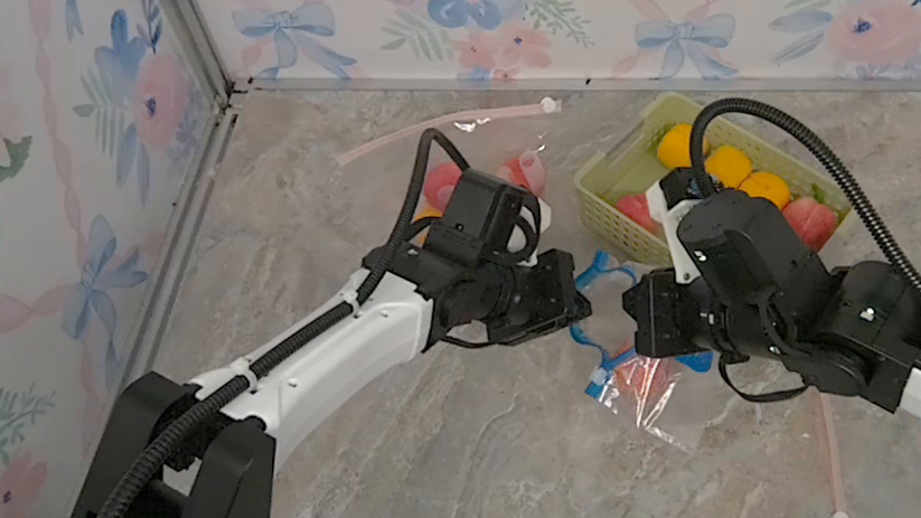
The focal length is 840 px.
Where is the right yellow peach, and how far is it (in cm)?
(766, 186), 104.1 cm
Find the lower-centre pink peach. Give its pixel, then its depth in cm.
(444, 178), 97.0 cm
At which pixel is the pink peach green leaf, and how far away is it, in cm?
(647, 376), 75.6 cm
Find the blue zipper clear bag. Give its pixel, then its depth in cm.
(650, 393), 76.0 cm
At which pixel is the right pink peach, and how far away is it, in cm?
(815, 224), 100.1 cm
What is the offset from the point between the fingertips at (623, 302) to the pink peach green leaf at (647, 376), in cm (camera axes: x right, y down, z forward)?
2.2, 6.8, 0.8
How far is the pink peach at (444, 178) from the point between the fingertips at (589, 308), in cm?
23.9
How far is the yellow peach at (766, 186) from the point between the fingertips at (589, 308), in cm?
31.3
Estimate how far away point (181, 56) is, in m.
1.17
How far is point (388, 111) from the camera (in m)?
1.20
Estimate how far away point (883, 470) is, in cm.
87.7
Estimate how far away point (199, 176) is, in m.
1.17
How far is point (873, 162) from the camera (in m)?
1.14
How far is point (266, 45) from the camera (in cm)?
120.9
